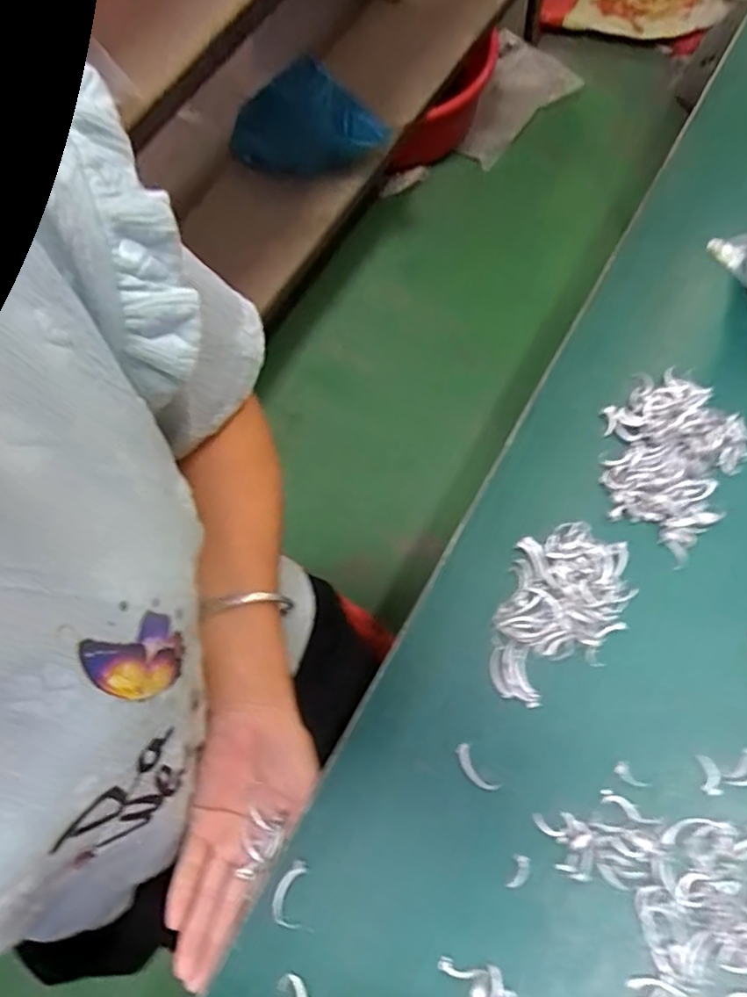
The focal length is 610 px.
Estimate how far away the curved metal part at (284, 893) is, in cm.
33.1
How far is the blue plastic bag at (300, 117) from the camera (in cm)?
107.5
